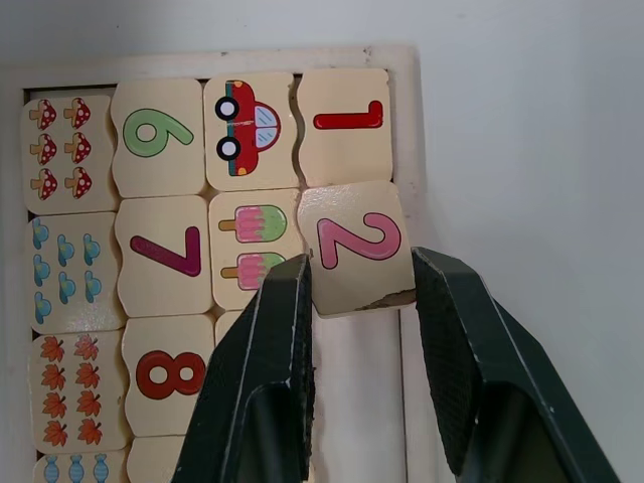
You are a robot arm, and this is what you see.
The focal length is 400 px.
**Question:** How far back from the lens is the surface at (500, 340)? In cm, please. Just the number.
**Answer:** 6.5

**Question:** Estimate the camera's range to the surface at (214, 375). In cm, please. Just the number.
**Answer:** 6.3

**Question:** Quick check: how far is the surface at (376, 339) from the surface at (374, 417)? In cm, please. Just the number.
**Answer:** 2.5

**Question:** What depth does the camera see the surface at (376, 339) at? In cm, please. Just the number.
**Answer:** 12.5

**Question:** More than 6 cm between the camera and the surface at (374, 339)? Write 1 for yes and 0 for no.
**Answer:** 1

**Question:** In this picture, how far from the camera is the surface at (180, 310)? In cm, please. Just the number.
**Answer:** 12.0

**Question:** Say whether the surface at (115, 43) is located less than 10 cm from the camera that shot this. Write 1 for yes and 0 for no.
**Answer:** 0

